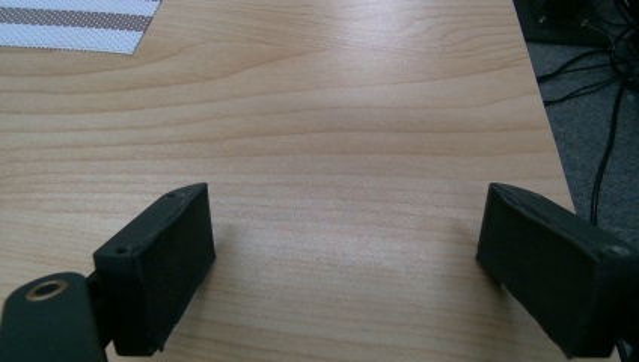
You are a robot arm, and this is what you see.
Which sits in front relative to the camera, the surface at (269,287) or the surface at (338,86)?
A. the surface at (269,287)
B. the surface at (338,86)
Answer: A.
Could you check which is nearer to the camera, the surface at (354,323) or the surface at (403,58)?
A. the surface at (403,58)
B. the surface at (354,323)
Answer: B.
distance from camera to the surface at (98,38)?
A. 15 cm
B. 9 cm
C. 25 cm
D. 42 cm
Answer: A.
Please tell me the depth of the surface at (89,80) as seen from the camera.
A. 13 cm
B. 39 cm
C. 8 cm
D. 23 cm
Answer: A.
